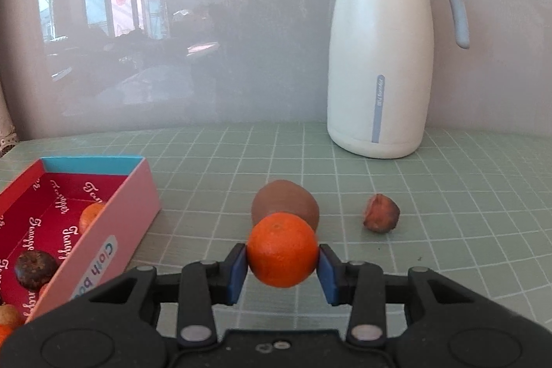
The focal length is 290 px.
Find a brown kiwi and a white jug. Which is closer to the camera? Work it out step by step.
Brown kiwi: at (289, 205), depth ~ 20.1 cm
White jug: at (382, 49), depth ~ 26.1 cm
Comparison: 20.1 < 26.1
Closer: brown kiwi
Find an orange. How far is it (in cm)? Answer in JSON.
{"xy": [282, 249], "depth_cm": 11.5}
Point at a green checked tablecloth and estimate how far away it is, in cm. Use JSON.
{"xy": [484, 229], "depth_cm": 21.9}
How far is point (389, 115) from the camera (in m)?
0.29
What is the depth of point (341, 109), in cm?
31.8
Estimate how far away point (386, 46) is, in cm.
25.8
